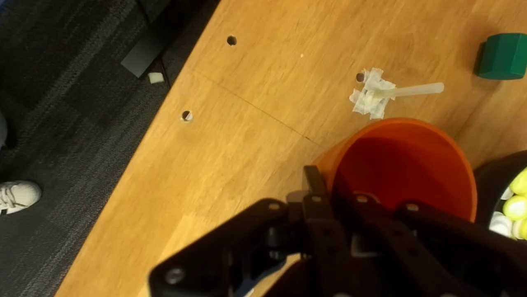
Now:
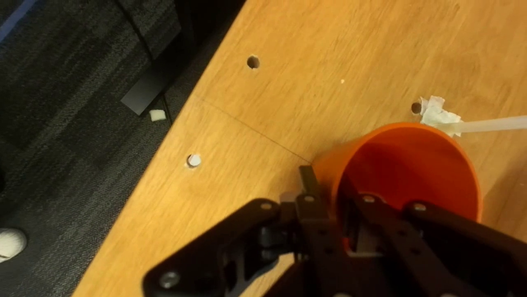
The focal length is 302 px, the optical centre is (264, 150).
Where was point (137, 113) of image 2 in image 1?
[137, 75]
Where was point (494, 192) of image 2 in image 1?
hidden
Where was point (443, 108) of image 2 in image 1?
[381, 77]
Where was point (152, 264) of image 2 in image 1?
[158, 190]
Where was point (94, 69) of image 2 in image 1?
[93, 31]
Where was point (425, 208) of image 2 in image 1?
on the gripper
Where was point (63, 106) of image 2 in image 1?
[66, 67]
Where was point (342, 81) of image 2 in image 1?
[302, 55]
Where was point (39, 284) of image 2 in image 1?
[55, 230]
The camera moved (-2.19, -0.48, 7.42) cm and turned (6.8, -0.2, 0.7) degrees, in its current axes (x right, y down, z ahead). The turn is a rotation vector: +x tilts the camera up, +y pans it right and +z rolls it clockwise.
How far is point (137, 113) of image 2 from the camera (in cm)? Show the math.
Match in image 1: (137, 75)
Lens distortion: small
Corrected for the turn = (137, 75) rotated by (-6.8, 0.2, -0.7) degrees = (140, 114)
Disparity in x = 140 − 137 = 3 px, too small to triangulate
Depth by eye ≈ 86.1 cm
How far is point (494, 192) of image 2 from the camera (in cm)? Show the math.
Match in image 1: hidden, so can't triangulate
Depth by eye ≈ 25.4 cm
